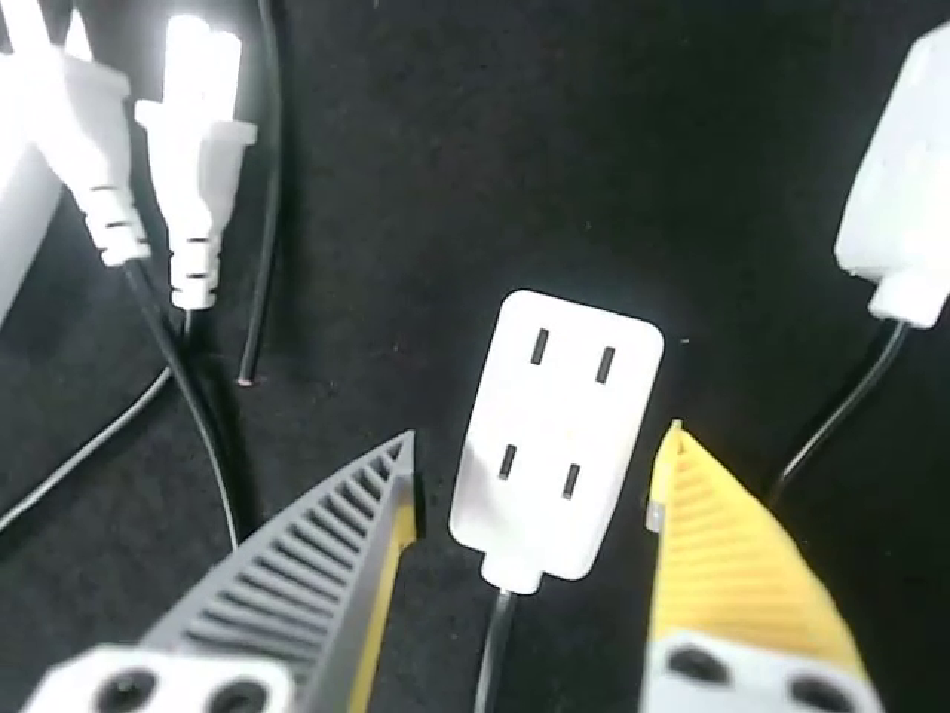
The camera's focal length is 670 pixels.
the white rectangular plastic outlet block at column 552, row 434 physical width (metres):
0.029
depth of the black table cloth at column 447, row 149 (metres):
0.140
